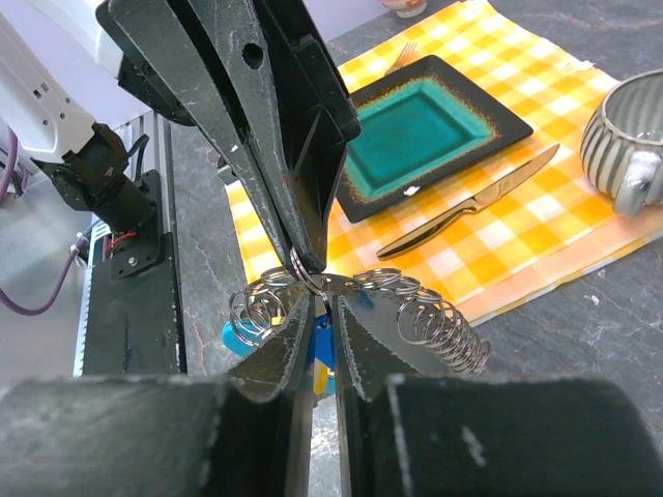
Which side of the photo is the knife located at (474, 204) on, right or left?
Right.
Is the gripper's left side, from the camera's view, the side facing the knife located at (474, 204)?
No.
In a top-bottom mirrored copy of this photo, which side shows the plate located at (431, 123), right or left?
Right.
